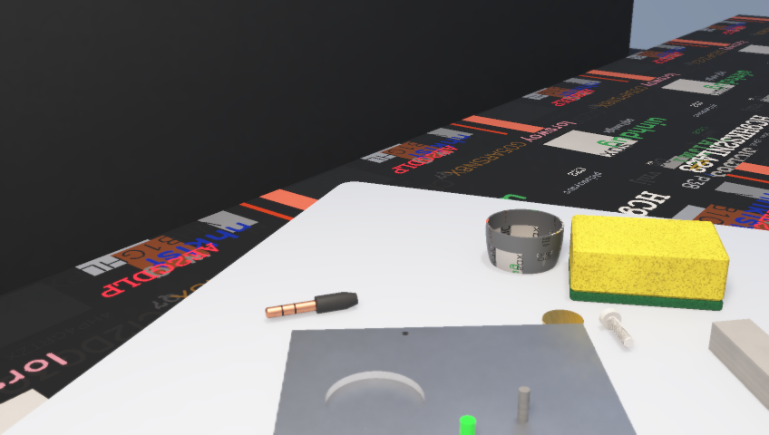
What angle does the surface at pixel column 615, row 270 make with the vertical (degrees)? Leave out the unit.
0
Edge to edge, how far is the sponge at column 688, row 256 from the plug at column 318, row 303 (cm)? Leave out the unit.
12.8
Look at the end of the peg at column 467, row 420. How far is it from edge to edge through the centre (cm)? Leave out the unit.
0.7
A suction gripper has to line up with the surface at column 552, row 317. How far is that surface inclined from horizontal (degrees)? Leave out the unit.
0
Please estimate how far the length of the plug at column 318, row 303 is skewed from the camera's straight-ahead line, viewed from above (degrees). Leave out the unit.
73
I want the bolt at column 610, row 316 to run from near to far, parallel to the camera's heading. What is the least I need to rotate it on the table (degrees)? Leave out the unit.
7
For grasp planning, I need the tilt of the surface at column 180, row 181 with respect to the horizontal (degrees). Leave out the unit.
90
